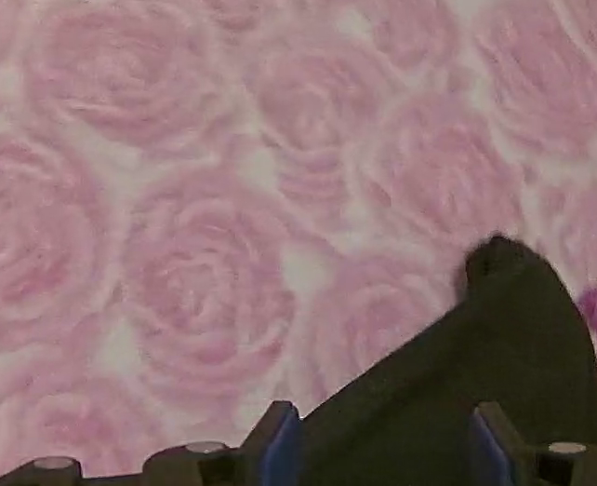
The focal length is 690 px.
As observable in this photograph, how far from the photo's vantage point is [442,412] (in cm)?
31.6

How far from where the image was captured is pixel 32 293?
0.336m

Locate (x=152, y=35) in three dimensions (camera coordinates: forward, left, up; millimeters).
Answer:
(415, 91, 126)

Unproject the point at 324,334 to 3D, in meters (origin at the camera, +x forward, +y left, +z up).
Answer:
(0.358, -0.013, -0.047)

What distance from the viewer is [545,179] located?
0.425m

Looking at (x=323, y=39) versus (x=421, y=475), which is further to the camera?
(x=323, y=39)

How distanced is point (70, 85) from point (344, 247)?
183 mm

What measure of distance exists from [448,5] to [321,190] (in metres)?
0.184

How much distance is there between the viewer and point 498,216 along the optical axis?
0.406m

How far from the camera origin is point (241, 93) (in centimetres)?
41.1

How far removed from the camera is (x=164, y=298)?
0.353 m

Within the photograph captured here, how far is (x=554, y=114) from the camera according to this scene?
1.473 ft

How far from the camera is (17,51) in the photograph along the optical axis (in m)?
0.389

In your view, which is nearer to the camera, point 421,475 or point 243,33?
point 421,475

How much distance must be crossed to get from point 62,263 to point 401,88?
23.0 cm

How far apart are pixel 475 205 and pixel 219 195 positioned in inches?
5.85

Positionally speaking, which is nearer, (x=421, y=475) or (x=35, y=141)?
(x=421, y=475)

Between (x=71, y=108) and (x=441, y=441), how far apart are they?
0.266m

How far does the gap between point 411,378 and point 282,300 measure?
0.261 ft

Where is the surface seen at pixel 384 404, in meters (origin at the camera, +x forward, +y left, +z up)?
(0.318, -0.039, -0.074)

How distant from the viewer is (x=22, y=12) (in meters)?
0.400
